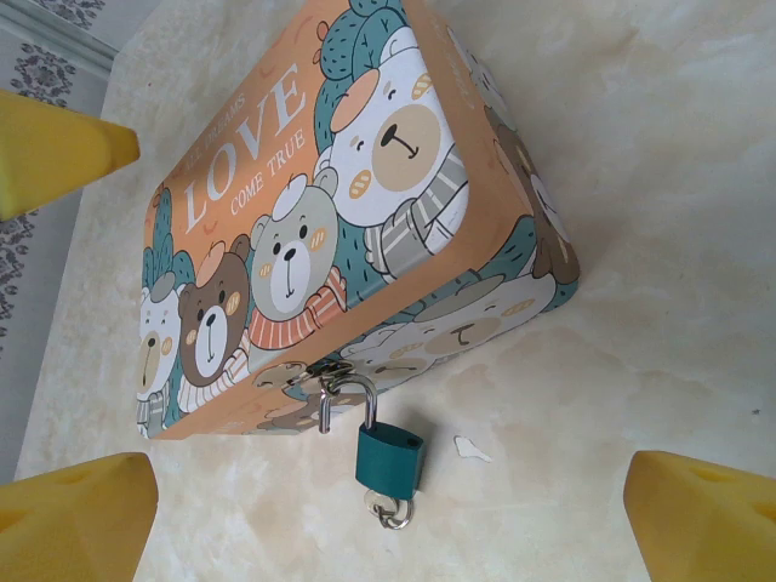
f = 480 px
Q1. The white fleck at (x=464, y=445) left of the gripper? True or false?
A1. False

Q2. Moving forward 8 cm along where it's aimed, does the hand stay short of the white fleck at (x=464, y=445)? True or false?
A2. False

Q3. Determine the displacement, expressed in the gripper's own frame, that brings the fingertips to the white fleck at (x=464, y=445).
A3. 2.8 cm right / 5.3 cm down / 6.5 cm forward

